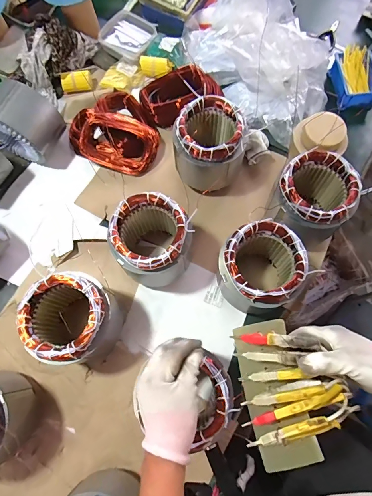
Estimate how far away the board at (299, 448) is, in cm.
39.9
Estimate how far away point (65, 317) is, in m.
0.51
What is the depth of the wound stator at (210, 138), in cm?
68.5
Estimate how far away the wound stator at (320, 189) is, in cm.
64.2
